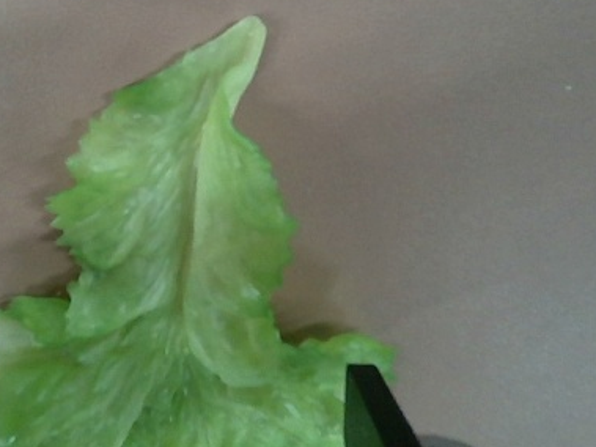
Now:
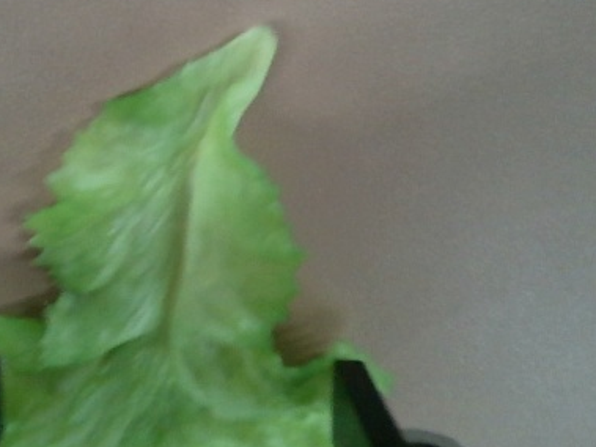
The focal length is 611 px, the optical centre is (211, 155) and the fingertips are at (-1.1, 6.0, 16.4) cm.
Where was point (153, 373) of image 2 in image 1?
[169, 344]
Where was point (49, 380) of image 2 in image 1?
[74, 351]
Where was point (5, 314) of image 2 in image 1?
[31, 293]
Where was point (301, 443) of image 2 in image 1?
[315, 407]
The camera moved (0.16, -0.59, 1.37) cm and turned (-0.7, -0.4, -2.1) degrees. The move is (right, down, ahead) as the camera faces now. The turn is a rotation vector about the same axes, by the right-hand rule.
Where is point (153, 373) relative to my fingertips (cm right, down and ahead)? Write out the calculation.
Match in image 1: (169, 344)
Lens distortion: small
With the camera's turn undone = (169, 344) rotated by (0.7, 0.4, 2.1) degrees = (167, 334)
Disparity in y = 334 - 373 = -39 px
Pixels from centre = 334 - 155 = 179 px
Depth = (focal length * move down - pixels from centre * move ahead) / disparity = (611 * (-0.59) - 179 * 1.37) / (-39) = (-360.49 - 245.23) / (-39) = -605.72 / (-39) = 15.5 cm
Right of the camera = (x - centre x) * depth / focal length = (153 - 211) * 15.5 / 611 = -1.5 cm
Down from the camera = (y - centre y) * depth / focal length = (373 - 155) * 15.5 / 611 = 5.5 cm
Offset = (right, down, depth) - fingertips = (-1.5, 5.5, 15.5) - (-1.1, 6.0, 16.4) = (-0.4, -0.5, -0.9) cm
Between the fingers? yes
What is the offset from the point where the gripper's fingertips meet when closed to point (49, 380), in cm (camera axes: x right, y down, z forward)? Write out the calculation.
Match in image 1: (74, 351)
Lens distortion: small
With the camera's turn undone = (74, 351) rotated by (0.7, 0.4, 2.1) degrees = (72, 337)
Disparity in y = 337 - 380 = -43 px
Pixels from centre = 337 - 155 = 182 px
Depth = (focal length * move down - pixels from centre * move ahead) / disparity = (611 * (-0.59) - 182 * 1.37) / (-43) = (-360.49 - 249.34) / (-43) = -609.83 / (-43) = 14.2 cm
Right of the camera = (x - centre x) * depth / focal length = (49 - 211) * 14.2 / 611 = -3.8 cm
Down from the camera = (y - centre y) * depth / focal length = (380 - 155) * 14.2 / 611 = 5.2 cm
Offset = (right, down, depth) - fingertips = (-3.8, 5.2, 14.2) - (-1.1, 6.0, 16.4) = (-2.7, -0.8, -2.2) cm
Between the fingers? maybe
